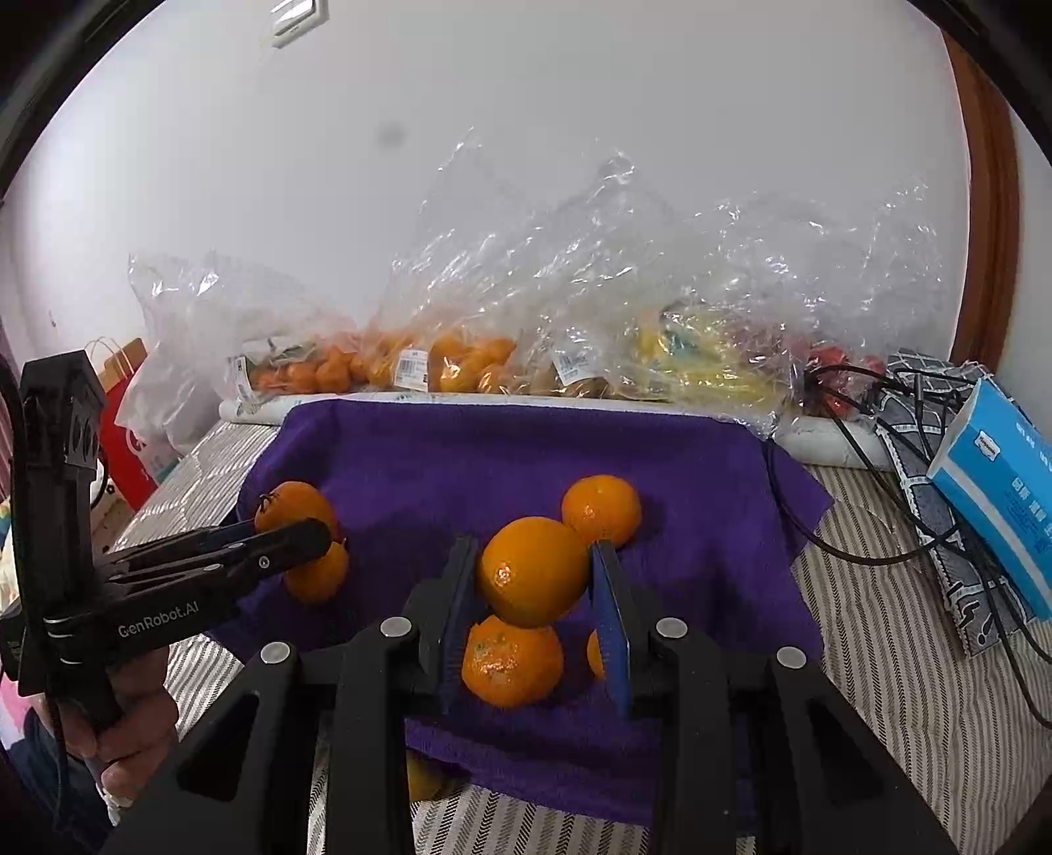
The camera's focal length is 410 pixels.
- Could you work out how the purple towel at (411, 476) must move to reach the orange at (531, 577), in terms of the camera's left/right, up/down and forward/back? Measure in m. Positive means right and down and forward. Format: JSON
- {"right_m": 0.086, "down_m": 0.013, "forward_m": -0.175}
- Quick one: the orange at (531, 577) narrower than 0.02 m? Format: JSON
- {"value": false}
